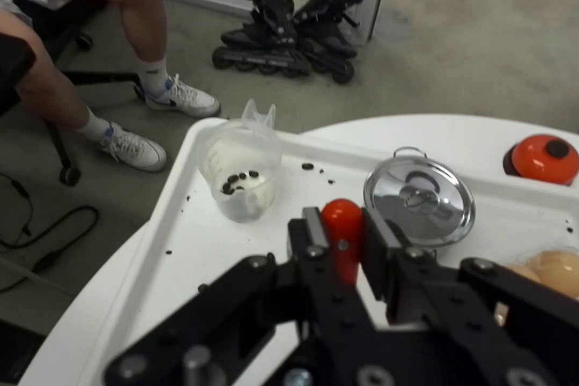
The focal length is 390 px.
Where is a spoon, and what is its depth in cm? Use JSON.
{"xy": [342, 214], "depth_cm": 16.0}
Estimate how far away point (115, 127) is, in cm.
123.5
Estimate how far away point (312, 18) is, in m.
1.478
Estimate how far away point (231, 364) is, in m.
0.104
